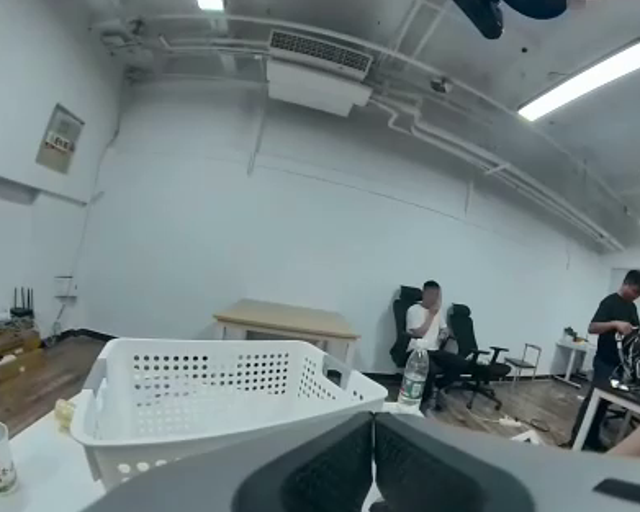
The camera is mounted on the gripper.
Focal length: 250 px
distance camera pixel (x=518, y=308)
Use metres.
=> approx. 2.85m
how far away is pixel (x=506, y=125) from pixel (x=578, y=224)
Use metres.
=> approx. 2.17m
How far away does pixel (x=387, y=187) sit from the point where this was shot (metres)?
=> approx. 2.77m
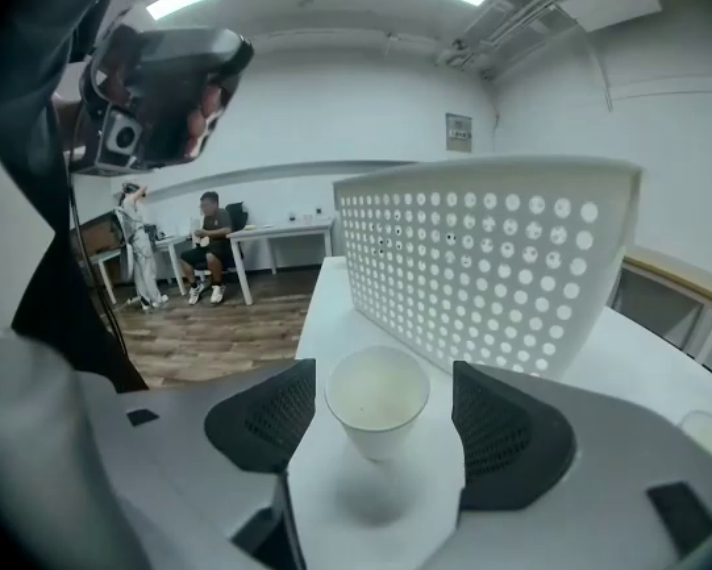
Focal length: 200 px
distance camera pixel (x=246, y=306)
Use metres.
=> approx. 2.00m
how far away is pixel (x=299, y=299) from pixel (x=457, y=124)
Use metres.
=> approx. 3.16m
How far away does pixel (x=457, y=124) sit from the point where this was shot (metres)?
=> approx. 2.09m
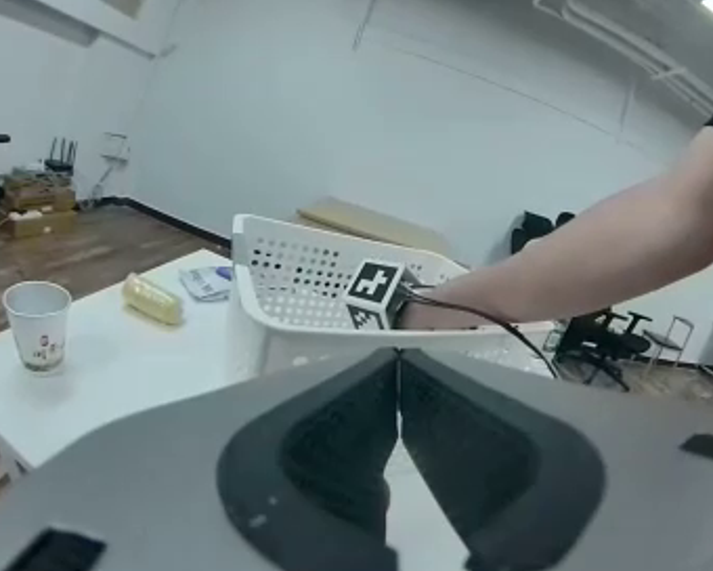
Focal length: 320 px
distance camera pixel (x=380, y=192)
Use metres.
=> approx. 2.57m
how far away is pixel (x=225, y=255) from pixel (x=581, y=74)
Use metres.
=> approx. 3.63m
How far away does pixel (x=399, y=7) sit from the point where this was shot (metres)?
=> approx. 1.98m
